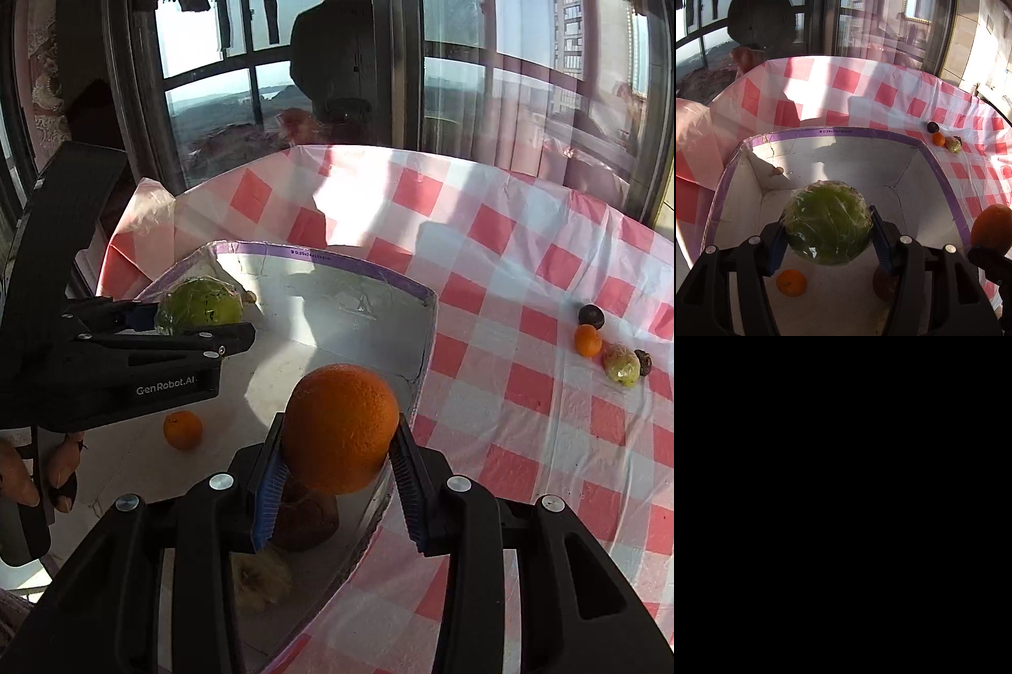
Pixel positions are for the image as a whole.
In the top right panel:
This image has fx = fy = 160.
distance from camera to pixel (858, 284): 17.9 cm
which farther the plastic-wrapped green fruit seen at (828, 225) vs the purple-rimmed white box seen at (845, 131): the purple-rimmed white box
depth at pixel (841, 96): 34.9 cm
